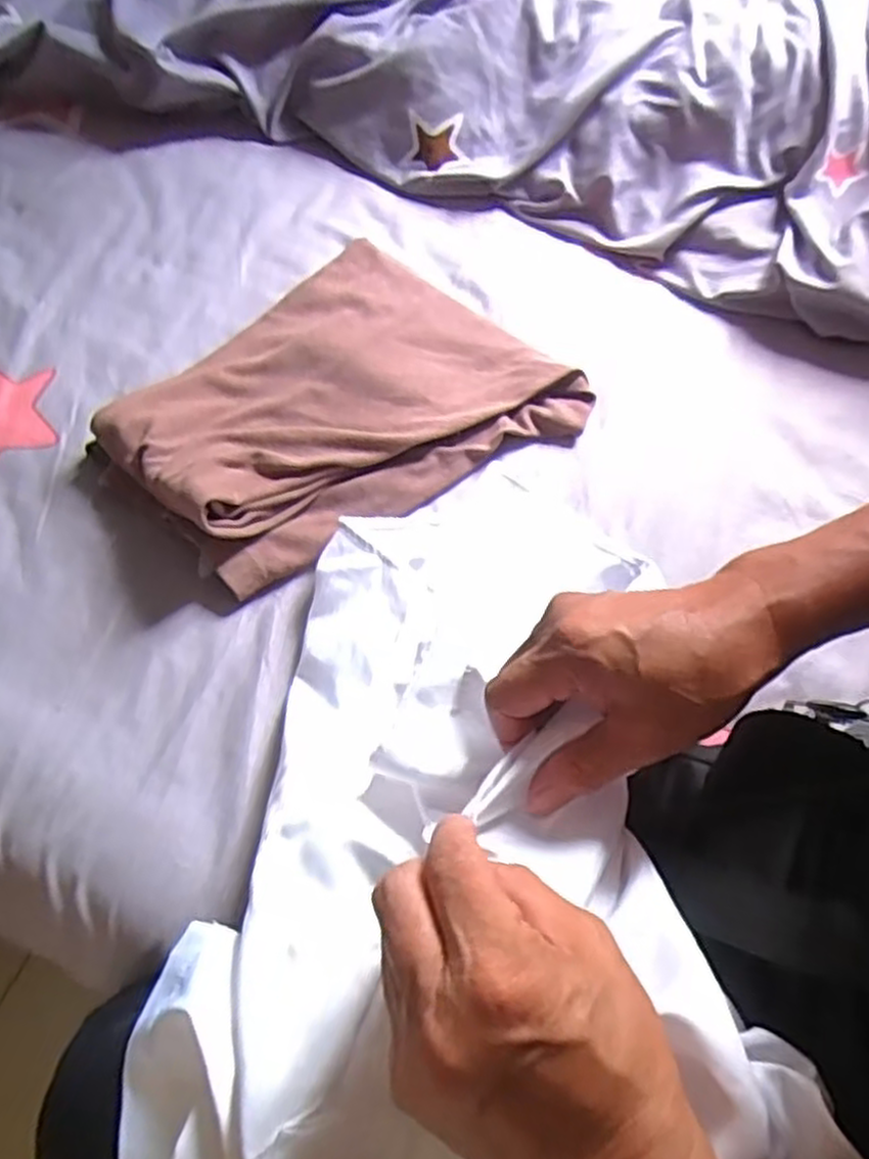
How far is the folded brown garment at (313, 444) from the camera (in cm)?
60.1
